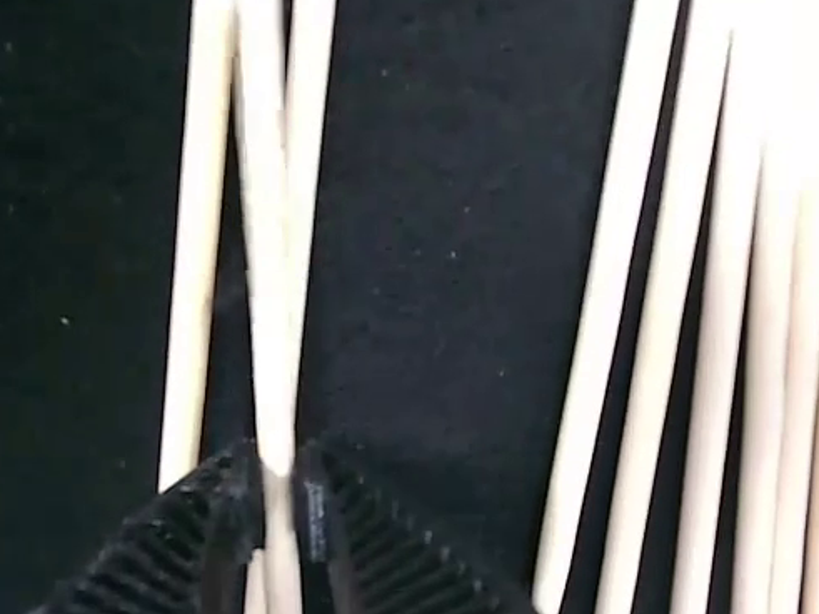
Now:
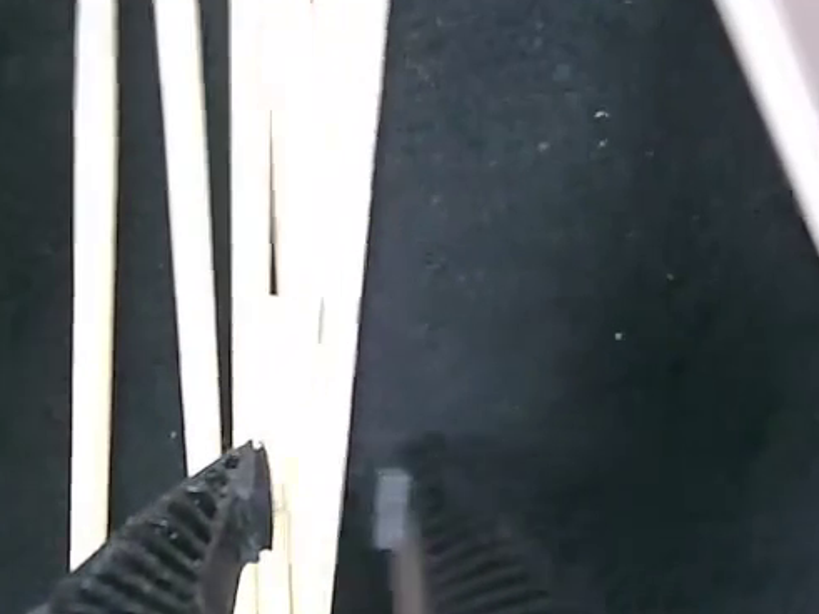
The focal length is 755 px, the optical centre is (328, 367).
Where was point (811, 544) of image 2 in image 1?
out of view
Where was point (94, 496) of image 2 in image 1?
[185, 352]
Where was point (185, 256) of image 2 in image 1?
[297, 68]
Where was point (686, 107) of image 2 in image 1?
out of view
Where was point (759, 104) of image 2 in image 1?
out of view
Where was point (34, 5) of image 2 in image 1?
out of view
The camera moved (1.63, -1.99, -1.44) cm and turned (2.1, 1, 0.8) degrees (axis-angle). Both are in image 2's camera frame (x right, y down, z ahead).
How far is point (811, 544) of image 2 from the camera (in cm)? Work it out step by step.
Match in image 1: out of view, so can't triangulate
Estimated depth ≈ 14.6 cm
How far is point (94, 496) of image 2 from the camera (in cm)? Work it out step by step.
Match in image 1: (185, 352)
Lens distortion: small
Corrected for the turn = (185, 352) rotated by (-2.1, -1, -0.8) degrees = (171, 382)
Disparity in y = 382 - 496 = -114 px
Pixels from centre = 382 - 367 = 15 px
Depth = (focal length × move down - pixels from centre × move ahead) / disparity = (755 × (-1.99) - 15 × (-1.44)) / (-114) = (-1502.45 - (-21.6)) / (-114) = -1480.85 / (-114) = 13.0 cm
